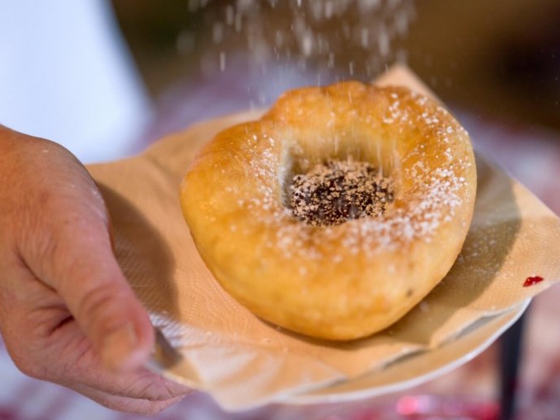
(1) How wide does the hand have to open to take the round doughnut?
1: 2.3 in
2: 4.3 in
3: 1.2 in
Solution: 2
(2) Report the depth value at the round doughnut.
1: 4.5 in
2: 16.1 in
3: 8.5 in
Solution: 2
